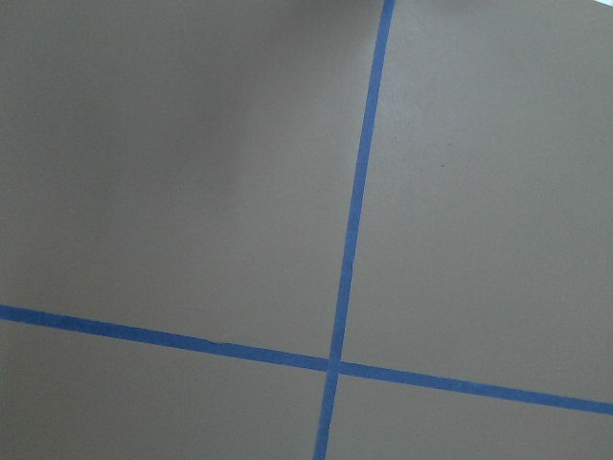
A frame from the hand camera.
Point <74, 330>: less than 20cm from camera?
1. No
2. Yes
1. No
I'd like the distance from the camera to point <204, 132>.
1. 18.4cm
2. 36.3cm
2. 36.3cm
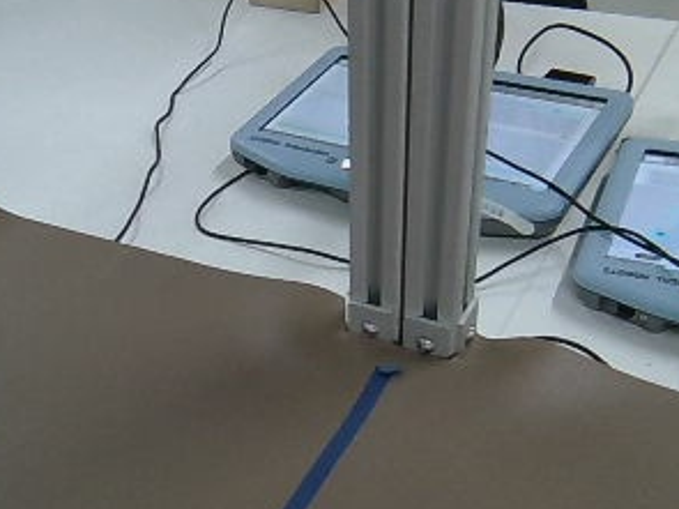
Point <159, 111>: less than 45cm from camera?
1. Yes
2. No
2. No
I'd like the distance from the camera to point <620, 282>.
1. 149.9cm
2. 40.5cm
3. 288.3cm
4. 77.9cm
4. 77.9cm
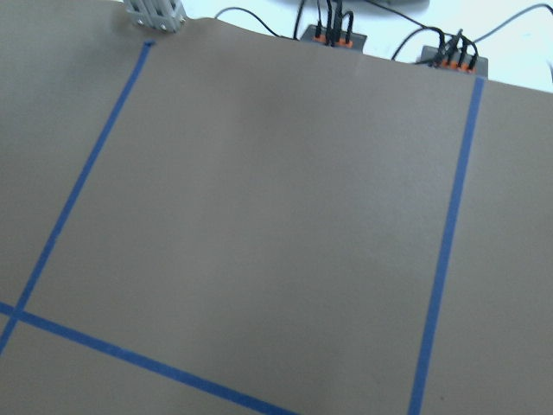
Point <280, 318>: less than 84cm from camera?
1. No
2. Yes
2. Yes
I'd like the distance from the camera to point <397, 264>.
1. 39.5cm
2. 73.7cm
1. 39.5cm
